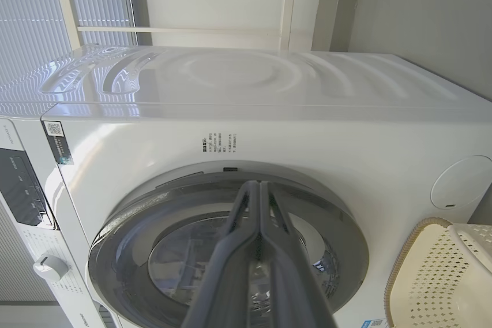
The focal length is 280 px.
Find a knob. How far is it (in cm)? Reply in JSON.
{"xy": [49, 267], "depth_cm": 47.8}
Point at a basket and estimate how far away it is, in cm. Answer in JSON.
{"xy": [483, 295], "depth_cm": 48.5}
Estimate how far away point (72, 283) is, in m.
0.508
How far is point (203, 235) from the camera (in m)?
0.456
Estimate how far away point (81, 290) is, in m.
0.512
